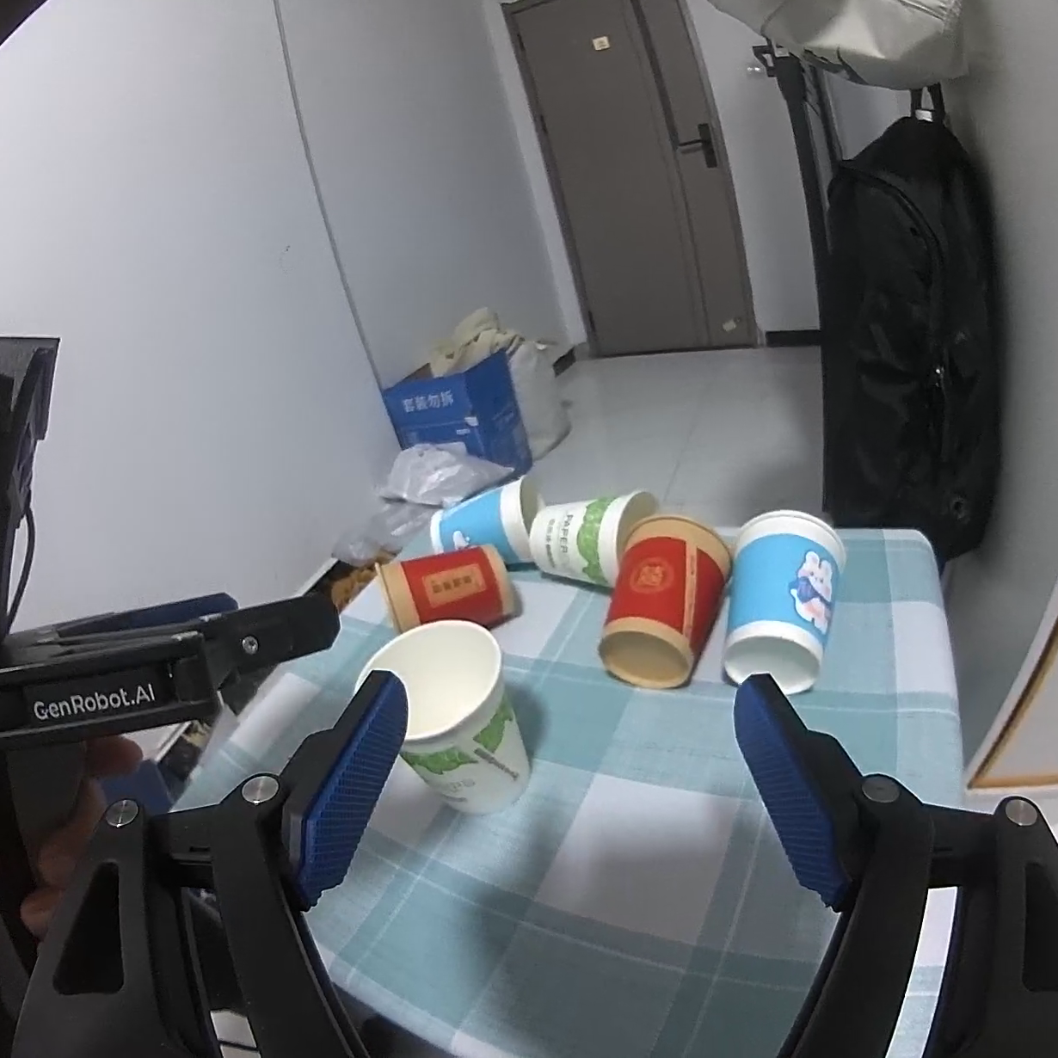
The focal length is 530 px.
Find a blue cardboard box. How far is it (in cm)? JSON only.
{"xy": [471, 407], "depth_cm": 137.7}
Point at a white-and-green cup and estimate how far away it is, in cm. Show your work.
Pixel: (576, 539)
Edge pixels: (590, 499), (604, 586)
Size in pixels = √((604 - 590)² + (586 - 499)²) = 88 px
Physical size ≈ 6.1 cm
Depth = focal length × physical size / size in pixels = 530 × 6.1 / 88 = 36.7 cm
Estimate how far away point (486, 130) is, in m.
1.84
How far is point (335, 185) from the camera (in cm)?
117.1
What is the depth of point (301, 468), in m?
1.20
